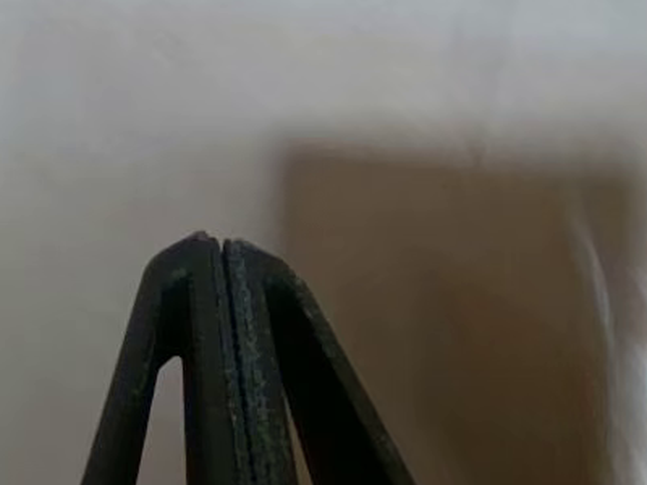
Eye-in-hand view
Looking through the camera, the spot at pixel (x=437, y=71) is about 22.5 cm away.
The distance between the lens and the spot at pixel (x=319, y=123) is 22.0 cm.
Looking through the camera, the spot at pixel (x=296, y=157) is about 22.0 cm away.
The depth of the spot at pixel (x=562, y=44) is 23.1 cm.
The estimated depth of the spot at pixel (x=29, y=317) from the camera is 20.8 cm.
